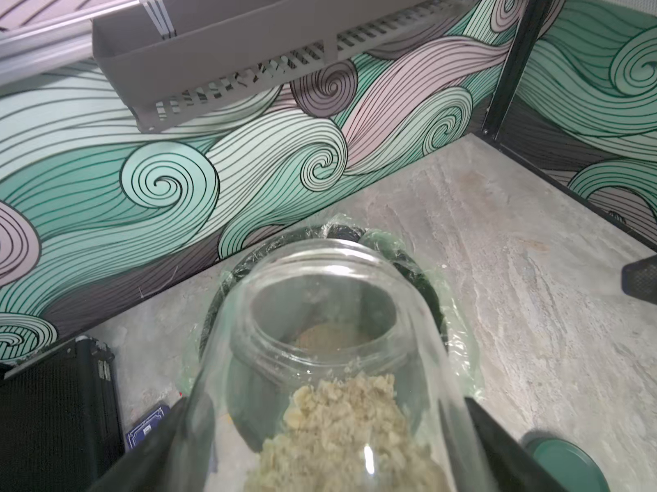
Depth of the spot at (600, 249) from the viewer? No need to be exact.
About 50 cm.
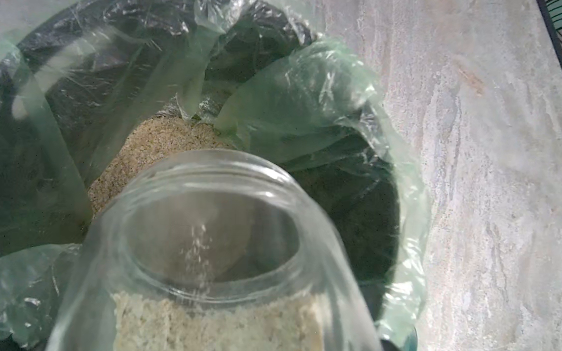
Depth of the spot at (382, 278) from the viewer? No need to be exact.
About 17 cm.
